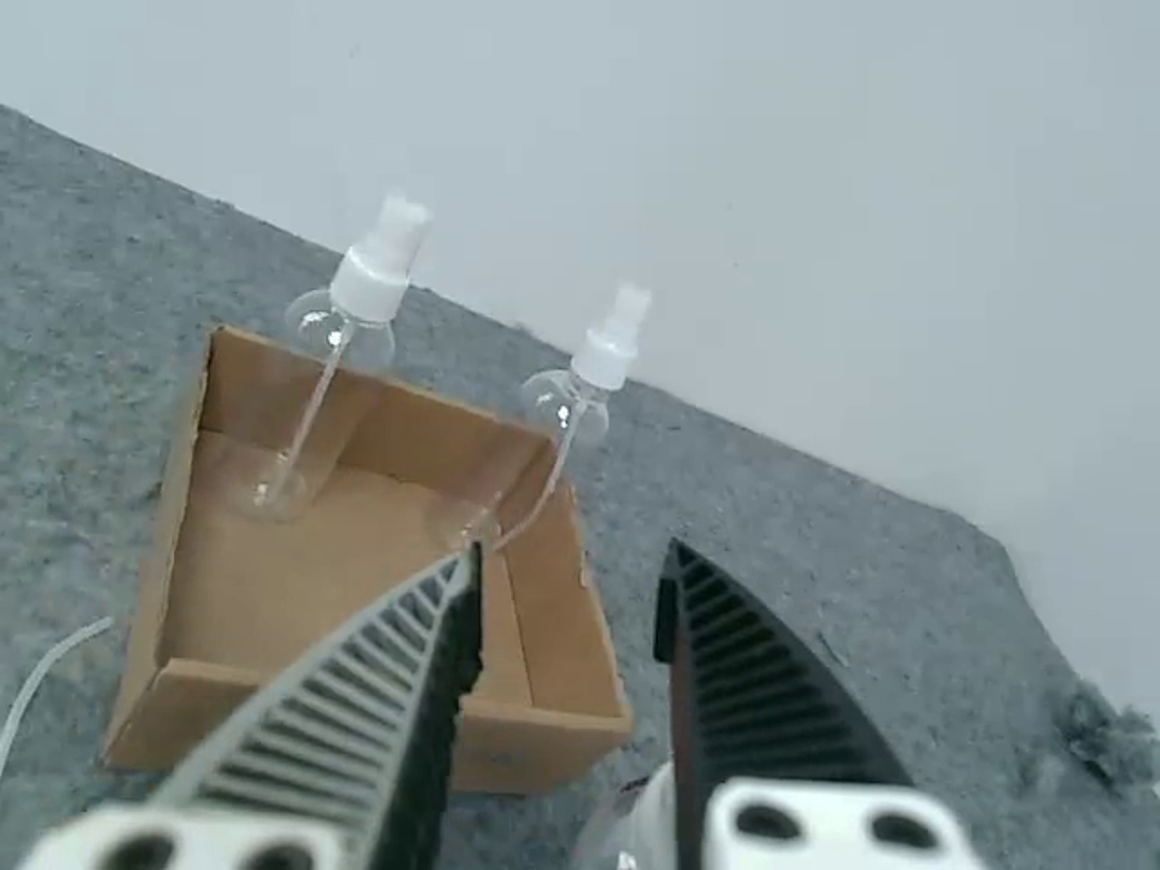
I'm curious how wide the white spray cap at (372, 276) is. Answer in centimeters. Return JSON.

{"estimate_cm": 2.4}

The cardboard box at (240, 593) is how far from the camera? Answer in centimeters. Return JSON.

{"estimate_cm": 34.6}

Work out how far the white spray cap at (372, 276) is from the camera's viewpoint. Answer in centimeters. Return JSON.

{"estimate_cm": 33.6}

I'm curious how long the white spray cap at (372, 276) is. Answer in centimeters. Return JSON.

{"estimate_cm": 5.4}

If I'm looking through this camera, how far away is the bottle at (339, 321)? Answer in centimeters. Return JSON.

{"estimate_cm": 35.3}

